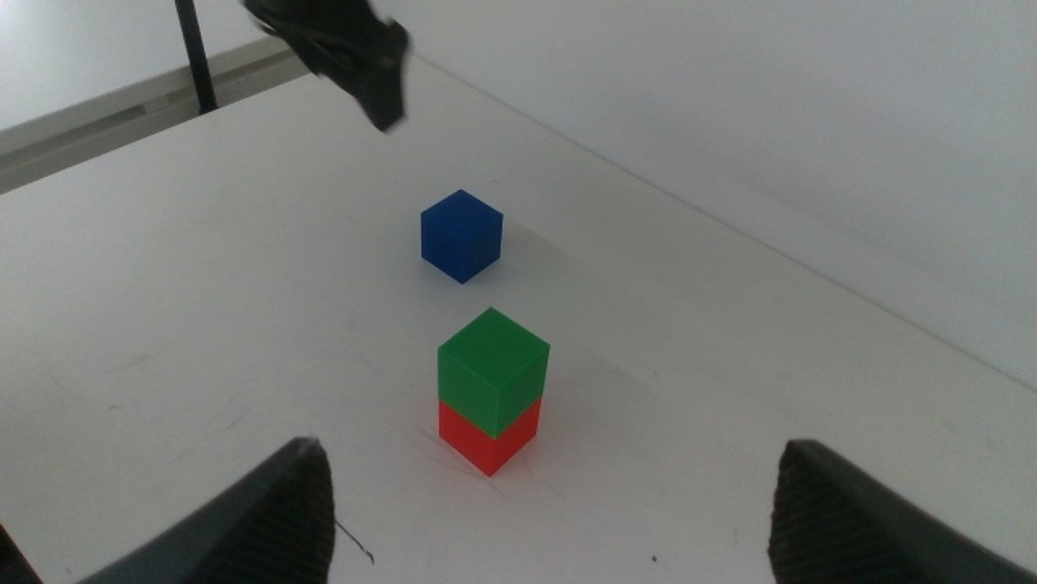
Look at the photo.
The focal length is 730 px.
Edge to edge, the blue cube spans 0.075 m.
